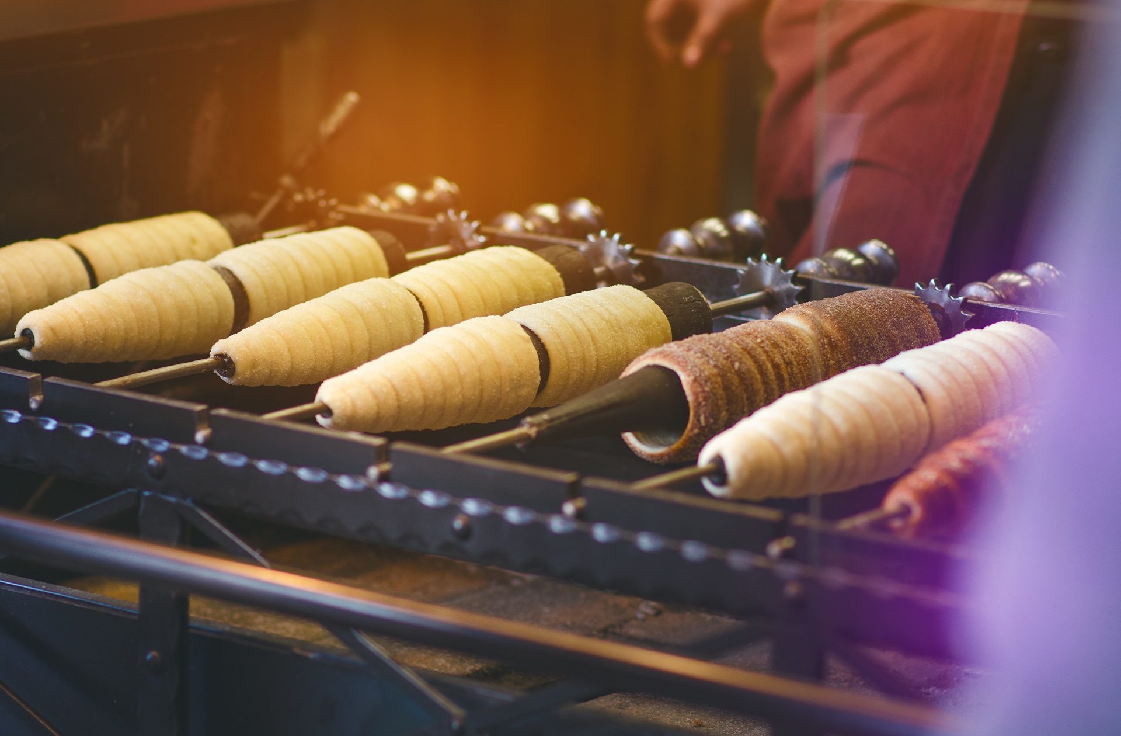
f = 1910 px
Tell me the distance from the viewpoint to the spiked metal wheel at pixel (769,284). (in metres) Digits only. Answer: 1.46
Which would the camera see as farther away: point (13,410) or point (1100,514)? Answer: point (13,410)
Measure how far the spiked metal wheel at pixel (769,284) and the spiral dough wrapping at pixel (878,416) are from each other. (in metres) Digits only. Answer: 0.36
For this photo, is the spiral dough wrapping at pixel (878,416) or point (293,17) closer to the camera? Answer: spiral dough wrapping at pixel (878,416)
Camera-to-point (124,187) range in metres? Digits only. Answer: 1.66
